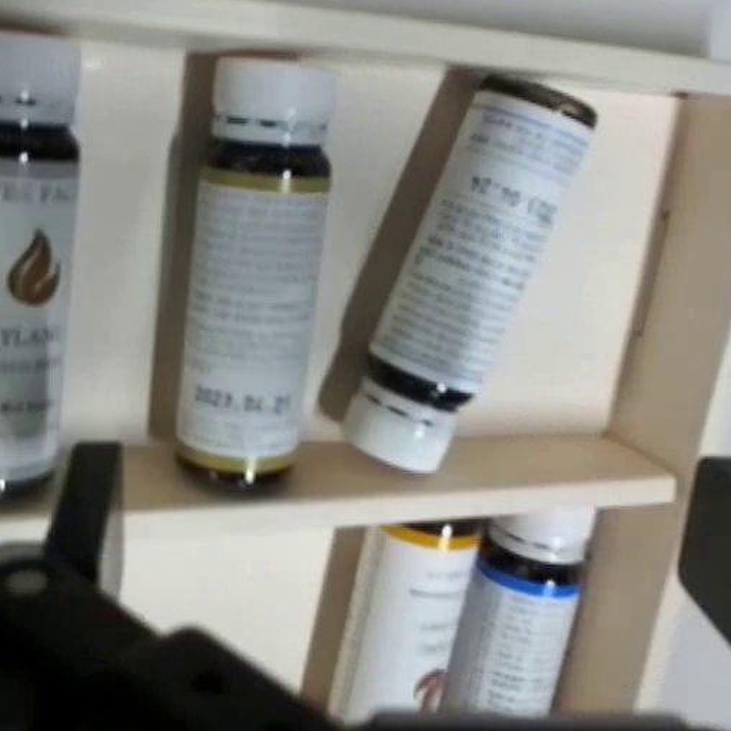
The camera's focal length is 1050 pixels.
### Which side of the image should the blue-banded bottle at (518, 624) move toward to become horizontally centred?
Left.

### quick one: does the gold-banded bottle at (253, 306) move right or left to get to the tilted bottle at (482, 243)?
Right.

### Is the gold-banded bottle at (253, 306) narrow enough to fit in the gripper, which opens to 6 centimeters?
Yes.

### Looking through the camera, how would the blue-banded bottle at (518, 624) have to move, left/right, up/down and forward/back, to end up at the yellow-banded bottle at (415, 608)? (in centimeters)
2.6 centimeters to the left, 0.7 centimeters up and 1.4 centimeters back.

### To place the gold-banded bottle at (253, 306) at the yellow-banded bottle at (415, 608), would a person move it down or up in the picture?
Down.

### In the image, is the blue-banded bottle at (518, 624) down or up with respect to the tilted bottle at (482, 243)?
Down.

